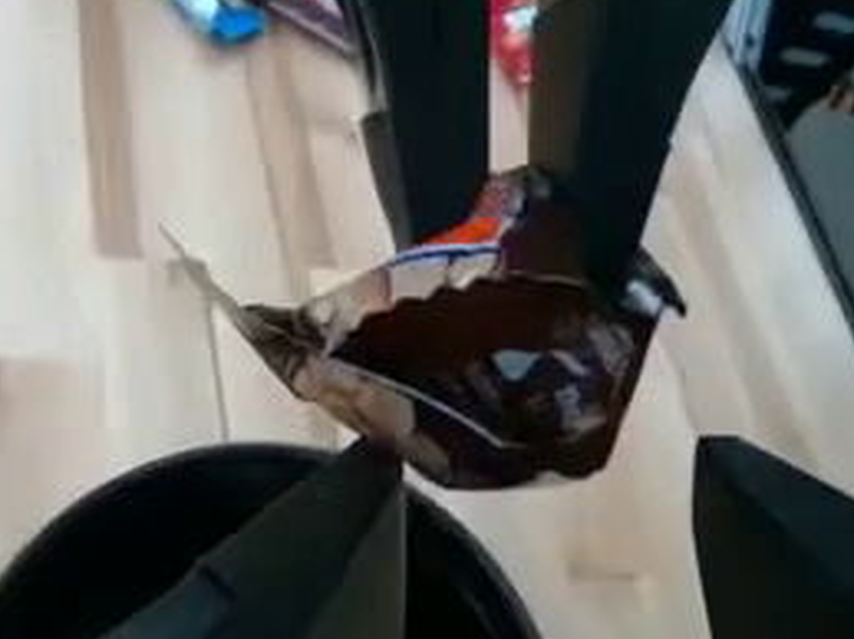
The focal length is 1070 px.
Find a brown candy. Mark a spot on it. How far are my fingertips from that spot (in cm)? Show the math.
Where the fingertips would meet: pixel (557, 480), depth ≈ 11.0 cm
Brown candy: pixel (466, 354), depth ≈ 10.7 cm
Ahead = object depth - fingertip depth = 10.7 - 11.0 = -0.3 cm
Right of the fingertips ≈ -0.9 cm
Down from the fingertips ≈ -1.3 cm
Distance = √(ahead² + right² + down²) = √((-0.3)² + (-0.9)² + (-1.3)²) = 1.6 cm
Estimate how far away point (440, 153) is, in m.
0.117
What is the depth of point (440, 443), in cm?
10.8
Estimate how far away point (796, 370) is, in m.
0.558
